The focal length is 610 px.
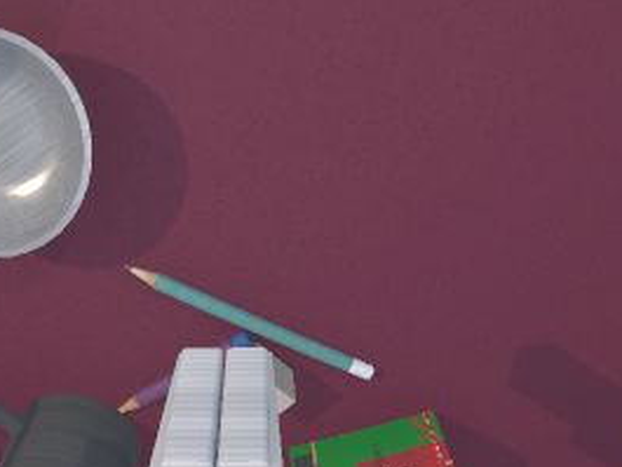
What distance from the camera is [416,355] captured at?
0.299 metres

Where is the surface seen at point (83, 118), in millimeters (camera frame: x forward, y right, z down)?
(207, -82, -42)

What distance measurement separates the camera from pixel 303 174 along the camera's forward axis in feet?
0.839

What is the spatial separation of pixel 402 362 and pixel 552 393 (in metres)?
0.098

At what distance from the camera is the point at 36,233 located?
22.8 cm

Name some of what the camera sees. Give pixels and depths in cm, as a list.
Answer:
- pen (252,322): 27.5 cm

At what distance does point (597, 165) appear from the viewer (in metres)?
0.265

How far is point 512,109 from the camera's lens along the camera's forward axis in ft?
0.825

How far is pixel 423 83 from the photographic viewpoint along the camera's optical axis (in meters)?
0.244

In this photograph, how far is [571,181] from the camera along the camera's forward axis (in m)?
0.268

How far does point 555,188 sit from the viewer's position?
10.57 inches

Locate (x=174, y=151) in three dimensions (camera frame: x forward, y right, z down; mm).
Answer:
(246, -56, -34)
